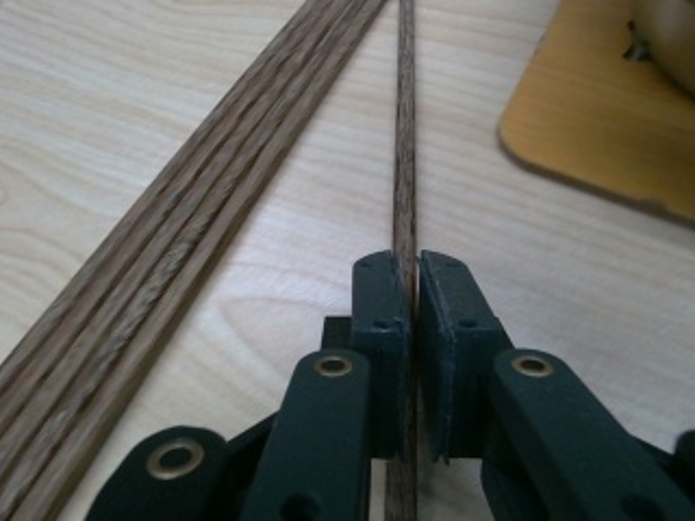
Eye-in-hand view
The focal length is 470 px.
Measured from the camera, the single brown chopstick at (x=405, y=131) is 5.4 inches away.
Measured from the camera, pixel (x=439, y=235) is 4.8 inches away.
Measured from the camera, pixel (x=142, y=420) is 4.4 inches away.
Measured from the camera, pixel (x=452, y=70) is 5.7 inches away.
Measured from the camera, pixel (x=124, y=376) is 4.5 inches away.
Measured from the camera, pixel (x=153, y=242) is 5.0 inches away.
